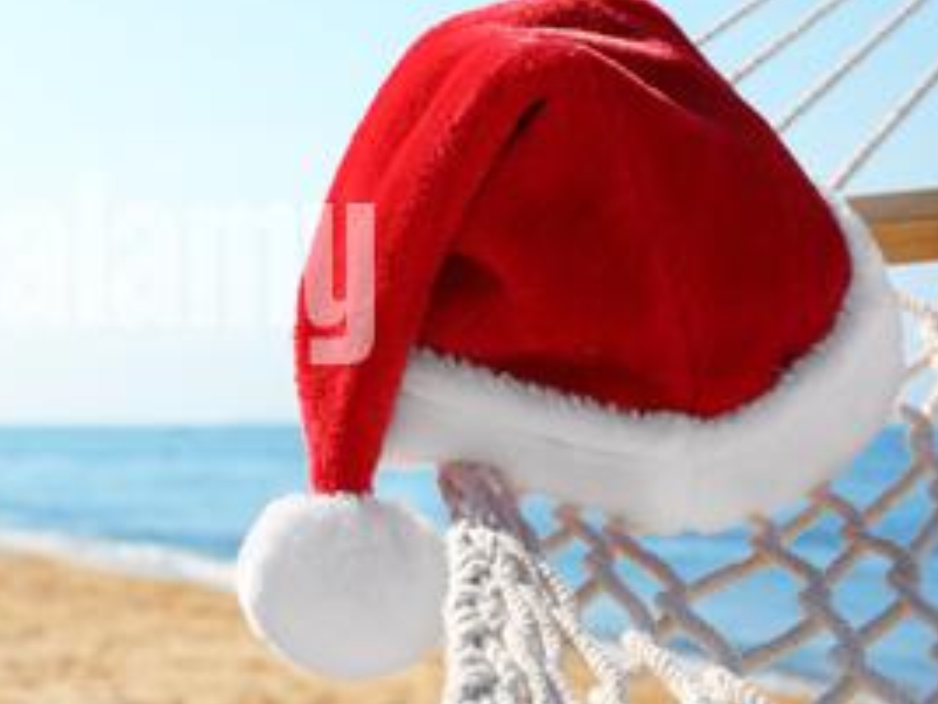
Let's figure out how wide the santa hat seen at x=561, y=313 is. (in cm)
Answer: Approximately 26.5 cm.
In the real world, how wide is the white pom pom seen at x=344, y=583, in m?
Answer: Approximately 0.097 m.
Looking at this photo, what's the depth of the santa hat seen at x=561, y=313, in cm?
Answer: Approximately 104.9 cm.
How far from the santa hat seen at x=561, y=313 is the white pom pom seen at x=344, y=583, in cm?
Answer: Approximately 16.5 cm.
